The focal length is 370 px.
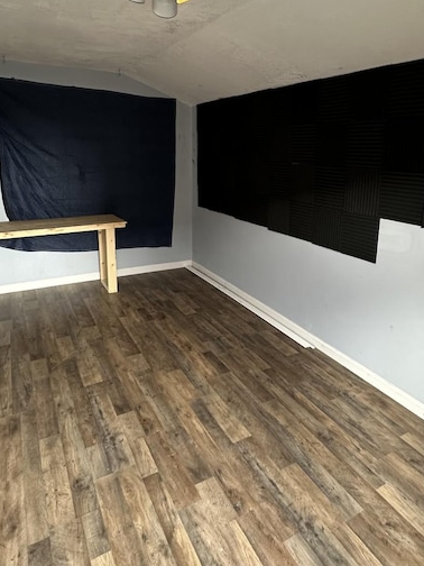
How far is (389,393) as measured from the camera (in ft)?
8.01

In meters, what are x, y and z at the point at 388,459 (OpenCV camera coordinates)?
(0.92, 0.89, 1.99)

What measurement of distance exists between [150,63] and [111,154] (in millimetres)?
1155

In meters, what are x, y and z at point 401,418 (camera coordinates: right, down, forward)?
(1.14, 0.78, 2.27)

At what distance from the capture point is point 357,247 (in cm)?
248

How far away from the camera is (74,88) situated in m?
3.68

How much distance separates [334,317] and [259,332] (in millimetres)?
710

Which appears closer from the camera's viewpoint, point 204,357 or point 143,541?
point 143,541

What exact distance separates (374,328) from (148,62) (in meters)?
2.93

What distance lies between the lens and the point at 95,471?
6.49 feet

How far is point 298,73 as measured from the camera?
2518 millimetres

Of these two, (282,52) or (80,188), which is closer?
(282,52)

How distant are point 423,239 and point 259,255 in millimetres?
1686

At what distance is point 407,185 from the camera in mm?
2066

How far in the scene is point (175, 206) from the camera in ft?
15.2

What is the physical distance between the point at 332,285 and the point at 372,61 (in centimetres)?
153

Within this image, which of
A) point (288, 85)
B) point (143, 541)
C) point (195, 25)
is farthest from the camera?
point (288, 85)

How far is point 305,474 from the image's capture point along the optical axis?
192cm

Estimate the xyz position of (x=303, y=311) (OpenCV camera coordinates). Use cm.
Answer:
(77, 21, 310)

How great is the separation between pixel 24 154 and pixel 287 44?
2796 millimetres

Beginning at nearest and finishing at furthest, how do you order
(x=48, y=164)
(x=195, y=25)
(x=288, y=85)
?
(x=195, y=25)
(x=288, y=85)
(x=48, y=164)

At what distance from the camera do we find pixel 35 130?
12.0 ft

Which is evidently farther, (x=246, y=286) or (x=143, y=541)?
(x=246, y=286)
